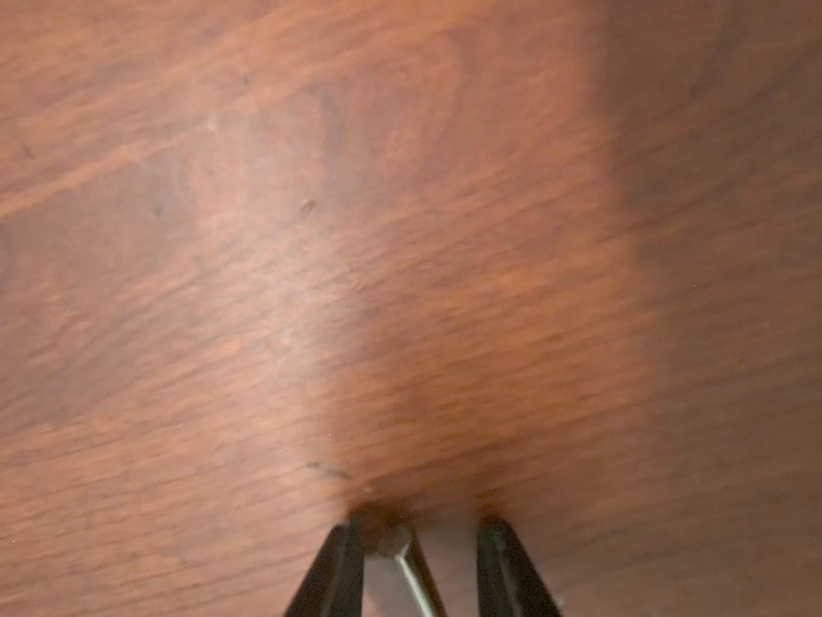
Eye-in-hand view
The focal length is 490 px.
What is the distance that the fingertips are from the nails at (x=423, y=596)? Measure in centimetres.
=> 0.6
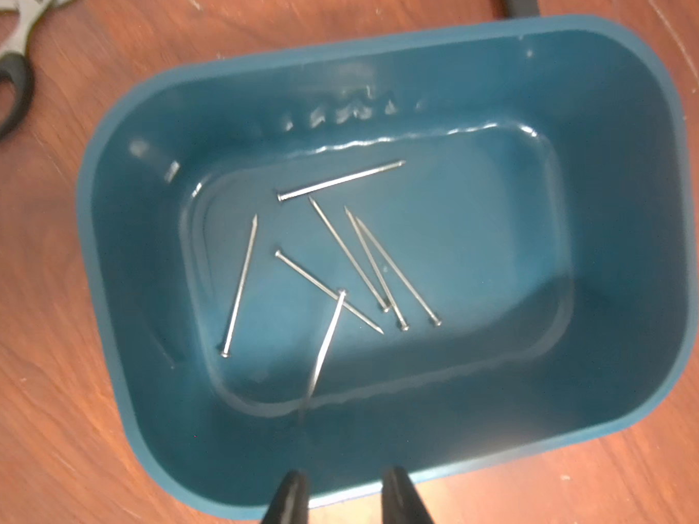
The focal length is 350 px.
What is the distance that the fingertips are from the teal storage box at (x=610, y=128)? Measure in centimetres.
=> 18.8
